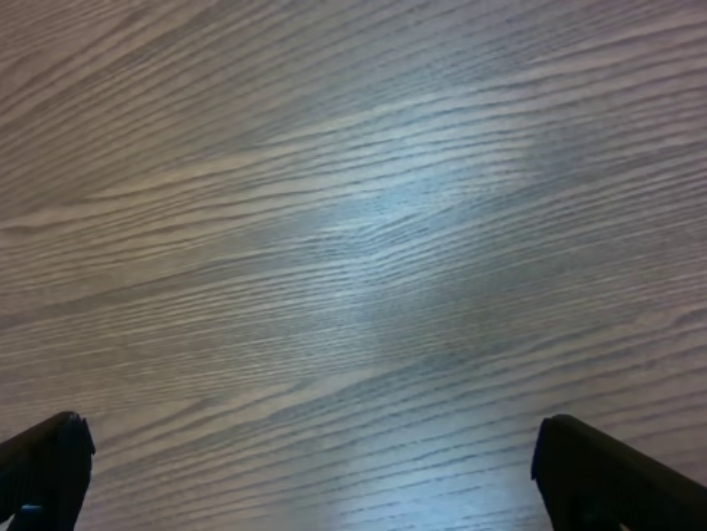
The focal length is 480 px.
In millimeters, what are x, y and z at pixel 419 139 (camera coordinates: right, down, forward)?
(41, -80, 307)

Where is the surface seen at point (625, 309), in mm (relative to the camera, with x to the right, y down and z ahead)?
(159, 26, 294)

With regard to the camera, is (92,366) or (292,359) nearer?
(292,359)

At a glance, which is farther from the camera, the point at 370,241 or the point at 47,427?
the point at 370,241

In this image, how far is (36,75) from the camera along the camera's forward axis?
344 mm

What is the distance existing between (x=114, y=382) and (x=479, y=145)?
30.5cm

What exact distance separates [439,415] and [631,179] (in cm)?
18.2

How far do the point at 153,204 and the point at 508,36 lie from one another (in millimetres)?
259

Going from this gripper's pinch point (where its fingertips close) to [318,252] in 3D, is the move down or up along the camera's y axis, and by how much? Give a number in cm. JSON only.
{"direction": "up", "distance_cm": 4.3}

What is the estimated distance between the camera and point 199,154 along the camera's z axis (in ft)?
1.07

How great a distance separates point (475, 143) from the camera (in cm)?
30.3

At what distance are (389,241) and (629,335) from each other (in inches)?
5.95

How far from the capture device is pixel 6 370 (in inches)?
13.96

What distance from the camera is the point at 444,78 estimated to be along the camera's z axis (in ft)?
1.00

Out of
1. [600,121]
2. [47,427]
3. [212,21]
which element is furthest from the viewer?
[212,21]

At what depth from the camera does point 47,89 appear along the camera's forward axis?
343 mm

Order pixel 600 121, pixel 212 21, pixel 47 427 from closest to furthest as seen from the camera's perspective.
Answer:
pixel 47 427 < pixel 600 121 < pixel 212 21

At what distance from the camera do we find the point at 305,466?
323 millimetres

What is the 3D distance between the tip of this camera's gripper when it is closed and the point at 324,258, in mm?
227

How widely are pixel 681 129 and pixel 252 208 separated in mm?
262

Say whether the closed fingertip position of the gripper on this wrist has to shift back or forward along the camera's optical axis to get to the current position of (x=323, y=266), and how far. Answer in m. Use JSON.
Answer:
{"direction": "forward", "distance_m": 0.223}

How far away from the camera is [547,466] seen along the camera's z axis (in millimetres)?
95

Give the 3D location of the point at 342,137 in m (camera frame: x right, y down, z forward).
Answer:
(-0.008, -0.084, 0.314)

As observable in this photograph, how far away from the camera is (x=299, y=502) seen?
324 mm

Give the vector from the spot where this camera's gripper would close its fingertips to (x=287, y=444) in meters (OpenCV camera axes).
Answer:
(-0.037, 0.088, 0.230)

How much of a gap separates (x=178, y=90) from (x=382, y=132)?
0.15 meters

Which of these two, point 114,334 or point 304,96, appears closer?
point 304,96
